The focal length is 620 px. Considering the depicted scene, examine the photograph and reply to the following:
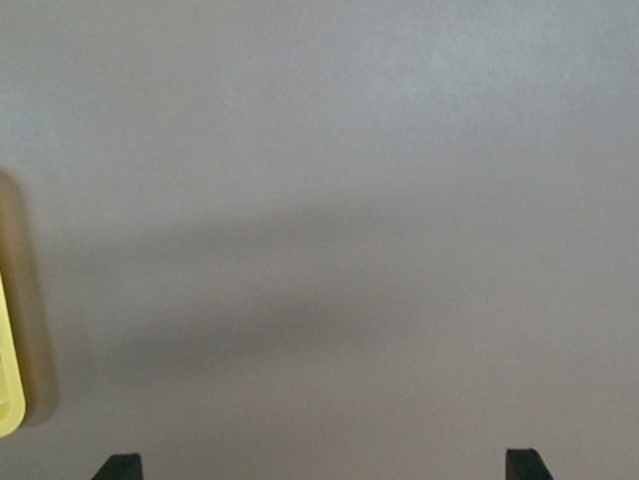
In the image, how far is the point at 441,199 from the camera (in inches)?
22.25

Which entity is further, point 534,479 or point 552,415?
point 552,415

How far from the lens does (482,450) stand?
60.6 cm

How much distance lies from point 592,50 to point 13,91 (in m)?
0.53

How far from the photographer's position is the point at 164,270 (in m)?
0.60

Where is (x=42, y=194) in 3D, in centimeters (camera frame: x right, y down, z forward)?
(-26.1, -4.3, 60.0)

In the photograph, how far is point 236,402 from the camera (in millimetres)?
621

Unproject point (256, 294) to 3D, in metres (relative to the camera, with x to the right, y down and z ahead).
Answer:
(-0.060, 0.053, 0.598)

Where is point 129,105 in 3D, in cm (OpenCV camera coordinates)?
(-17.3, -12.3, 57.7)

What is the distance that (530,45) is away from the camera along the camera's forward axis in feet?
1.75

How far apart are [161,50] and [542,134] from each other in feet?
1.16

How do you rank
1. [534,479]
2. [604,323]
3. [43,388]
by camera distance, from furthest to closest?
[43,388], [604,323], [534,479]

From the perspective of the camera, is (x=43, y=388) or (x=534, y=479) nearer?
(x=534, y=479)

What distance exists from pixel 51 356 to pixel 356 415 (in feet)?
1.01

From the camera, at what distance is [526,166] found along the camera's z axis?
552 millimetres

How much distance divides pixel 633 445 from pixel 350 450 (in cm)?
28.4

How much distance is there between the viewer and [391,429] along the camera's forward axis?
0.61 meters

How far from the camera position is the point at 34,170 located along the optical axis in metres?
0.60

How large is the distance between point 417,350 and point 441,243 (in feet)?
0.35

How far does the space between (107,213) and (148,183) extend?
5.0 centimetres

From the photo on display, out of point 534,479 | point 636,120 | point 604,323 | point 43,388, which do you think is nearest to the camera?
point 534,479

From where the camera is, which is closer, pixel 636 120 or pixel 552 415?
pixel 636 120

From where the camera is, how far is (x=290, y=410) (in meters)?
0.62
